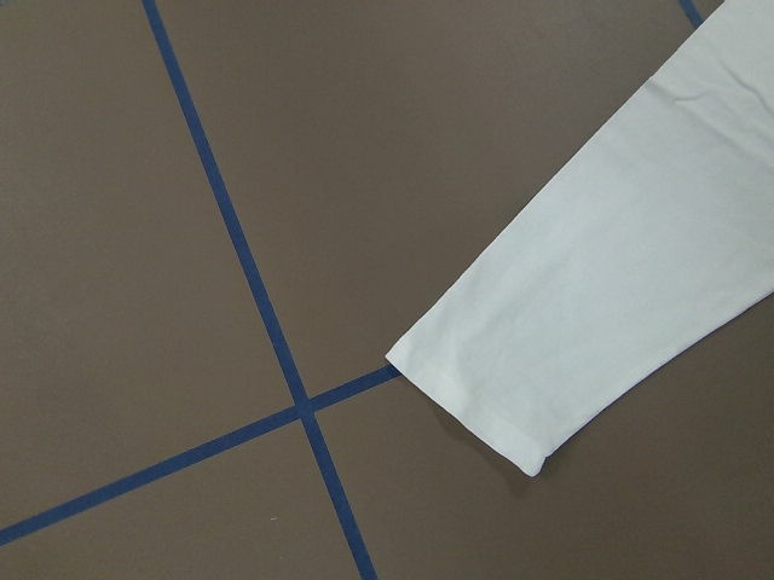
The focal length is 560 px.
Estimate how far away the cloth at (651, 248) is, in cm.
40.1
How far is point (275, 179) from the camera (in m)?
0.424
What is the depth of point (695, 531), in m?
0.373
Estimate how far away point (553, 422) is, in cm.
38.6
